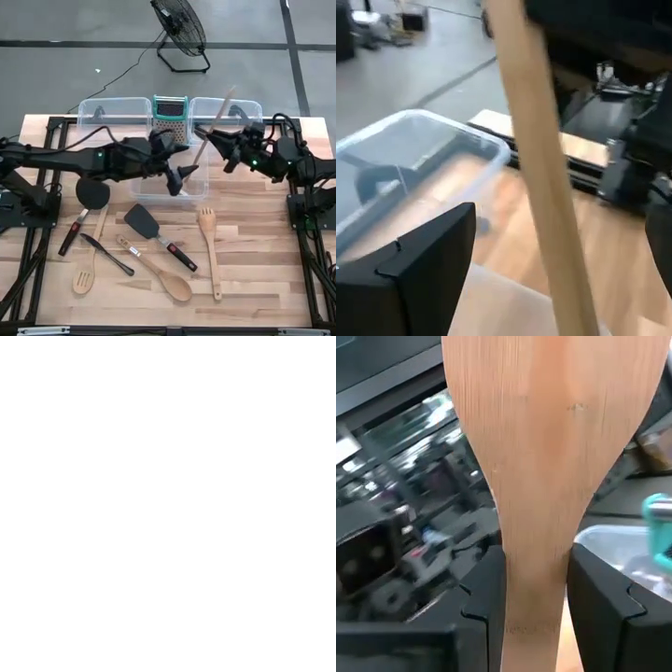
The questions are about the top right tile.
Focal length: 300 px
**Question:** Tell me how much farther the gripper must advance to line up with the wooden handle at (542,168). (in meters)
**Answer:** 0.008 m

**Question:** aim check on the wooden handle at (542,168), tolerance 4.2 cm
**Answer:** yes

